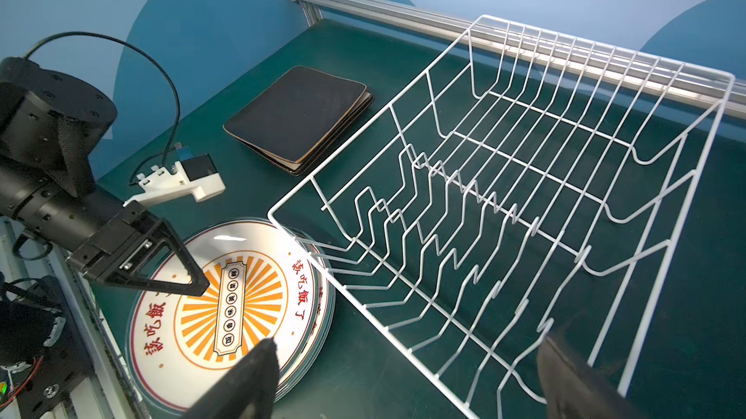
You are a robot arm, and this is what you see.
1. How far does the hand need to go straight ahead to be even with the printed round plate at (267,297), in centimeters? Return JSON.
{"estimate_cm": 20.4}
2. How far does the hand need to go straight ahead to be even with the dish rack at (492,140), in centimeters? Return JSON.
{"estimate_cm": 38.2}
3. Left or right: which way must the jaws travel to line up with the dish rack? Return JSON.
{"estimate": "right"}
4. right shift needed to reach the printed round plate? Return JSON.
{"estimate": false}
